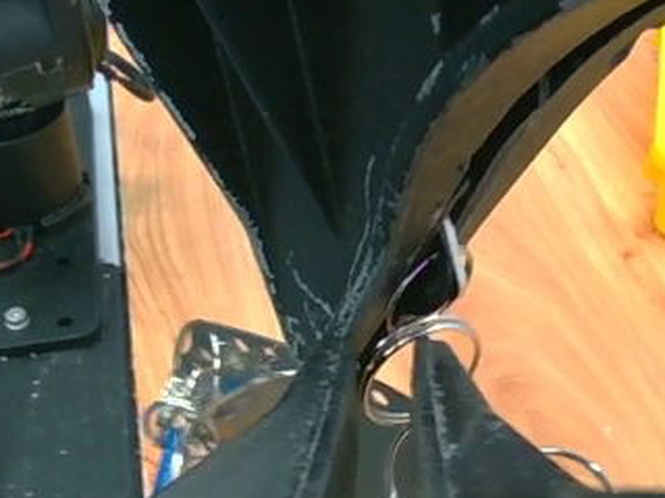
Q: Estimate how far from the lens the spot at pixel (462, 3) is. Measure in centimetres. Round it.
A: 9
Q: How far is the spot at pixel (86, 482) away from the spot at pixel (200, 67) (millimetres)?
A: 267
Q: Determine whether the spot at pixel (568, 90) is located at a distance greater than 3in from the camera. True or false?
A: True
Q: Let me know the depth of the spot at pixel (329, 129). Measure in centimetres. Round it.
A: 12
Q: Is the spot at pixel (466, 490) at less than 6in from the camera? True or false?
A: True
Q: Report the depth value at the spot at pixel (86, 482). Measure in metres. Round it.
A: 0.36
